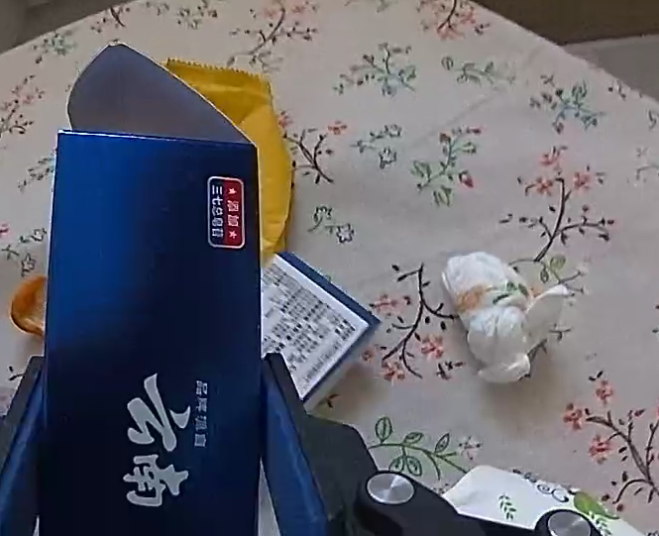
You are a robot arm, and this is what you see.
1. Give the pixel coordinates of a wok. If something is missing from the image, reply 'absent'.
absent
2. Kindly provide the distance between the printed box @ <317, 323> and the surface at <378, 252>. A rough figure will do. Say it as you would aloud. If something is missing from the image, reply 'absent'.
Five centimetres
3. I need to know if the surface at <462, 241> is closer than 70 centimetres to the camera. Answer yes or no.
Yes
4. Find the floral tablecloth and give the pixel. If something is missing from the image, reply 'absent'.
<466, 85>
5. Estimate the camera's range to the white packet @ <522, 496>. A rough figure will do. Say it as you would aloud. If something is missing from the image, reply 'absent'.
Twenty centimetres
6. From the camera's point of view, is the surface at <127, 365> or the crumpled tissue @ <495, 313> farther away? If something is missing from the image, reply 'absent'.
The crumpled tissue @ <495, 313>
